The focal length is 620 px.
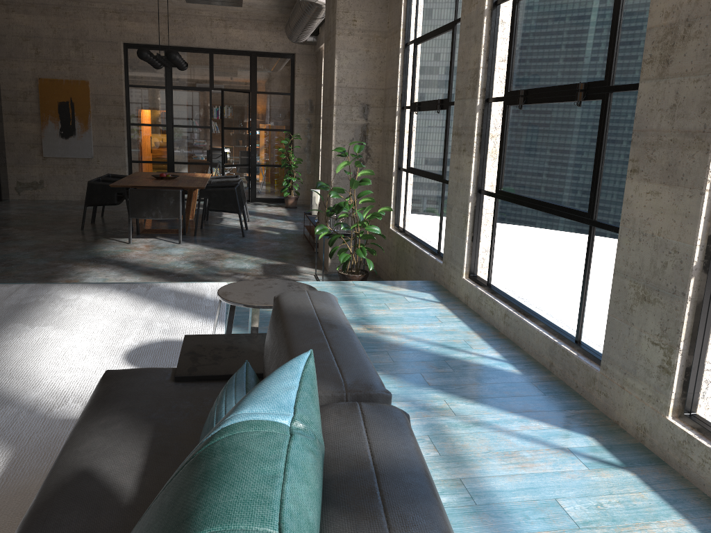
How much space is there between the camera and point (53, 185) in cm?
1235

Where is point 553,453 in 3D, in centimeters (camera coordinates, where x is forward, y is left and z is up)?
(241, -77, -73)

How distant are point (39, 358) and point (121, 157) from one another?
10.2 meters

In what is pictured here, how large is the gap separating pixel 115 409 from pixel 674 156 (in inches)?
84.5

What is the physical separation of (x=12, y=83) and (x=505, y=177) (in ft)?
37.0

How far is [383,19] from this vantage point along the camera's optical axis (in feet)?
22.1

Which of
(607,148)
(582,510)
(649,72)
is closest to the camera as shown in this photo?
(582,510)

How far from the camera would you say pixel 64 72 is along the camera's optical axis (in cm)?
1194

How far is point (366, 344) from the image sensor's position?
3.54 m

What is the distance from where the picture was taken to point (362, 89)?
685cm

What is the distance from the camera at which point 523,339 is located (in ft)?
11.7

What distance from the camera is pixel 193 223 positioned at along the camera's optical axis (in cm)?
1024

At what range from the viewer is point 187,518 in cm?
73

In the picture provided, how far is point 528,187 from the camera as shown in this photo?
144 inches

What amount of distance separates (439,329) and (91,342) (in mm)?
2034

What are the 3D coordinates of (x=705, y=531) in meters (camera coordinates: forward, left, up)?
(1.97, -1.12, -0.85)

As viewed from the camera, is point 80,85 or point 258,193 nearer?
point 80,85

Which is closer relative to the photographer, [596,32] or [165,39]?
[596,32]

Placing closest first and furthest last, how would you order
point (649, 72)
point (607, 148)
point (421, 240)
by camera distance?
point (649, 72)
point (607, 148)
point (421, 240)

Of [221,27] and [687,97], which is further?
[221,27]

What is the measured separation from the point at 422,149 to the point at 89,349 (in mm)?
3548

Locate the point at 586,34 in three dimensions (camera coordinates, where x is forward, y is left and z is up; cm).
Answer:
(305, -114, 115)

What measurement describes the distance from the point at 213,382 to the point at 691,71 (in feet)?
6.65
